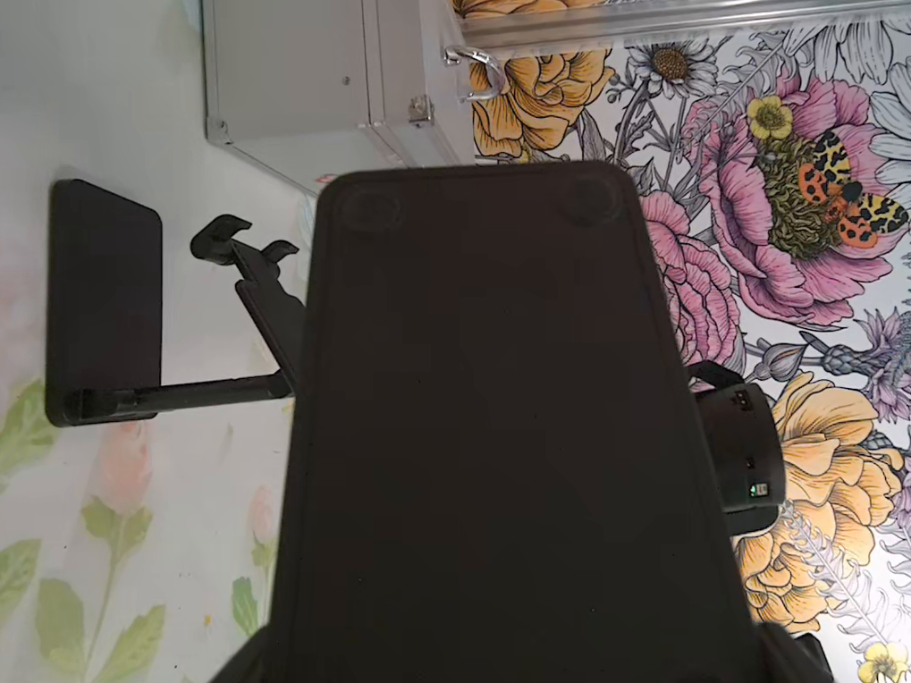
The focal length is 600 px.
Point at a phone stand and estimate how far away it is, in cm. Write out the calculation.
Location: (504, 506)
Endpoints: (282, 517), (727, 517)
Size in the image = 727 − 282 = 445 px
Physical size ≈ 6.8 cm
Depth = focal length × physical size ÷ size in the image = 600 × 6.8 ÷ 445 = 9.2 cm
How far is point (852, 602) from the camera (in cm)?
83.9
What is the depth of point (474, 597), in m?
0.09
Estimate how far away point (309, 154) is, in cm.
47.3
